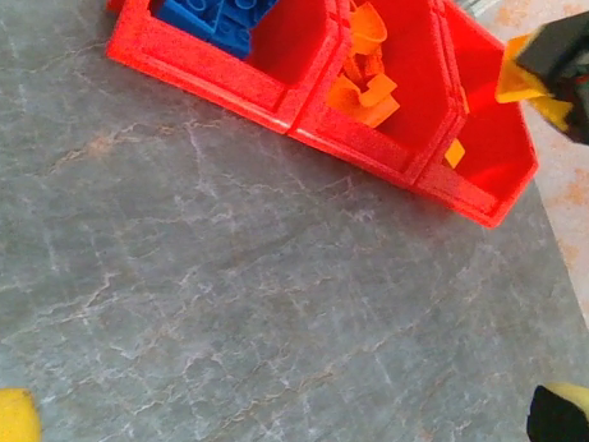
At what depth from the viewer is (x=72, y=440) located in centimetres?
20.7

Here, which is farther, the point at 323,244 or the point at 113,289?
the point at 323,244

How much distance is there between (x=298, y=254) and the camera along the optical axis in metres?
0.33

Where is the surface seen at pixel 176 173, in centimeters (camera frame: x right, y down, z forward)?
(-6.9, -2.8, 29.2)

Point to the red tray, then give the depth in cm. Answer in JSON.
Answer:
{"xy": [205, 77], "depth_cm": 28.7}

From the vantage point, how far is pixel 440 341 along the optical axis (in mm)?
398

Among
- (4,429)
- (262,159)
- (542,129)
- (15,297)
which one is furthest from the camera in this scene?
(542,129)

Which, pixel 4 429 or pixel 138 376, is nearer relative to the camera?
pixel 4 429

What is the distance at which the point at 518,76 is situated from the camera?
374 mm

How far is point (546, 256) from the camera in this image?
58.6cm

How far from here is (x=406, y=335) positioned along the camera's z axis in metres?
0.37

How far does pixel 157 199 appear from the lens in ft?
0.91

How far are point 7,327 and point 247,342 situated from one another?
0.12 meters

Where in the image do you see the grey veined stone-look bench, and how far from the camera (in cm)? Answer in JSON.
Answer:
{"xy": [192, 303], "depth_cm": 26.8}

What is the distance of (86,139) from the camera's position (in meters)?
0.26

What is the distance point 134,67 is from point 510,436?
397 millimetres

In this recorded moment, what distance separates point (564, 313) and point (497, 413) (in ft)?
0.67

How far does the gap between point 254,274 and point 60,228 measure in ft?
0.37

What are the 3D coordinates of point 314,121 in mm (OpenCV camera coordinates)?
(13, -64, 327)
